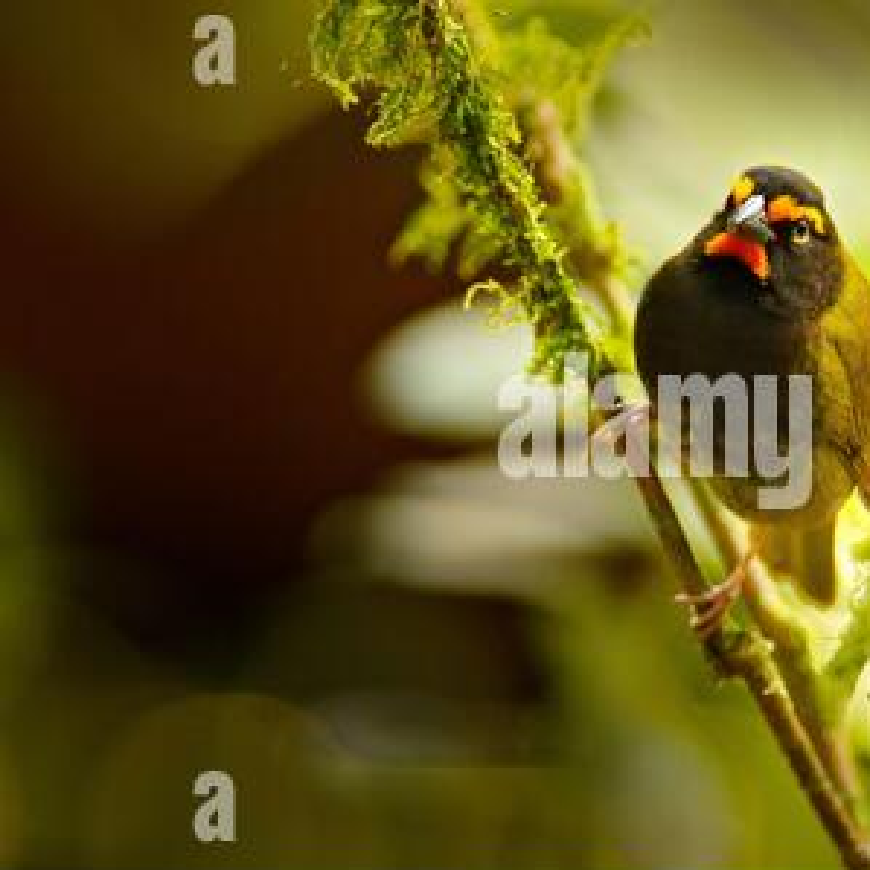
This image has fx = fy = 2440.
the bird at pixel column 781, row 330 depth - 0.49 metres.
